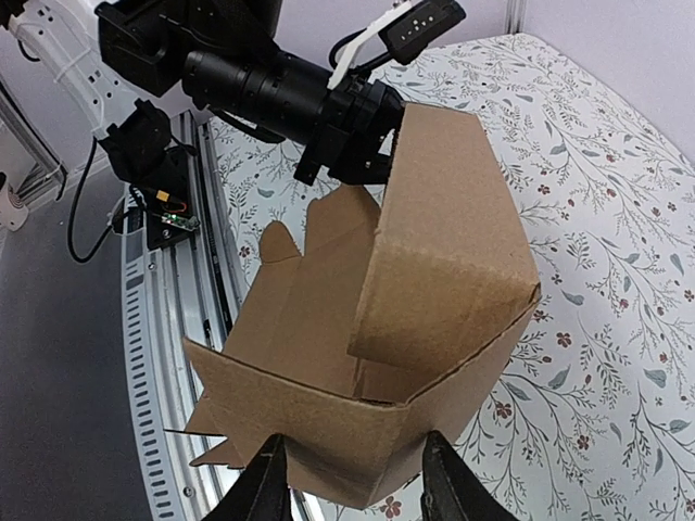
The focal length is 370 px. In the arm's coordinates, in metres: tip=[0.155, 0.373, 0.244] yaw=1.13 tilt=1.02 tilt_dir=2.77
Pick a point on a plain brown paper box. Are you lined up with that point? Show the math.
Plain brown paper box: pixel (373, 341)
Going straight down, the gripper lands at: (353, 449)
Gap right in the picture: about 0.007 m
Gap up in the picture: about 0.033 m
Picture right, in the arm's axes = (cos(yaw), sin(yaw)) = (cos(1.13), sin(1.13)) = (0.427, 0.904)
Picture up, in the arm's axes = (-sin(yaw), cos(yaw)) = (-0.904, 0.427)
Move = gap right * picture right + gap up * picture up = 0.007 * (0.427, 0.904) + 0.033 * (-0.904, 0.427) = (-0.027, 0.020) m
New position = tip + move = (0.155, 0.373) + (-0.027, 0.020) = (0.128, 0.393) m
Length of the move = sqrt((-0.027)^2 + 0.020^2) = 0.034 m
Lined up (within 0.02 m)? 0.034 >= 0.02, so no
